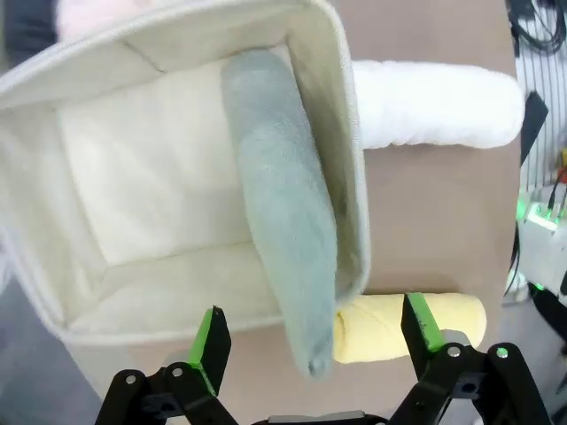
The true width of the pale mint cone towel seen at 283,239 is two inches.
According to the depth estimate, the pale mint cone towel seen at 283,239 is eight inches from the camera.
